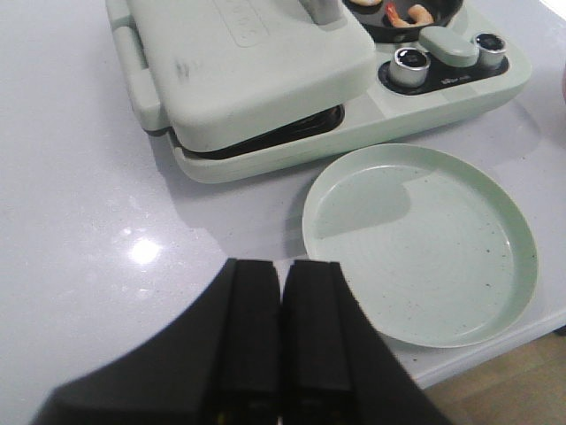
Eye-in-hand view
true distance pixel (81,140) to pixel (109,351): 0.209 m
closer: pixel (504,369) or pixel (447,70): pixel (447,70)
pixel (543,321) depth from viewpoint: 0.330 m
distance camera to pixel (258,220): 0.372 m
